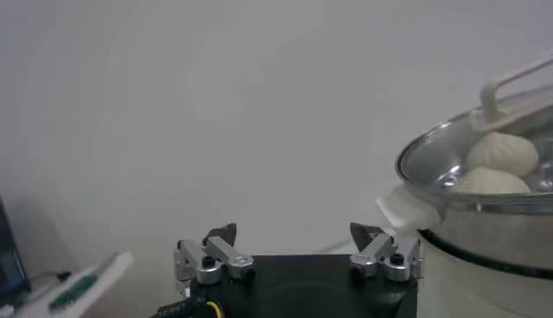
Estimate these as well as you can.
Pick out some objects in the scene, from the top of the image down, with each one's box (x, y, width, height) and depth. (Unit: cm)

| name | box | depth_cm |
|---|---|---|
| metal steamer pot | [377, 56, 176, 223] | 22.0 |
| white steamed bun | [467, 132, 71, 44] | 34.1 |
| white steamed bun | [451, 167, 80, 27] | 30.0 |
| white plastic handle | [376, 185, 66, 47] | 29.7 |

